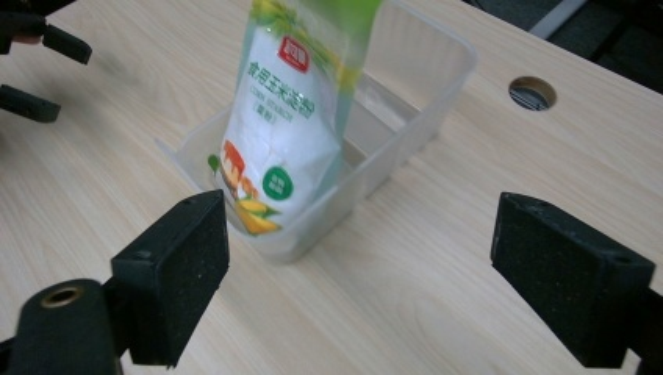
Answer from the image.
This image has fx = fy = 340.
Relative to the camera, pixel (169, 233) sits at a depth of seven centimetres.
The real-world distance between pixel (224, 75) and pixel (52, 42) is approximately seventeen centimetres.
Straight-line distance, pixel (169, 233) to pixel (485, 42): forty-three centimetres.
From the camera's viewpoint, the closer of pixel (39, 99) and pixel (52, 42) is pixel (39, 99).
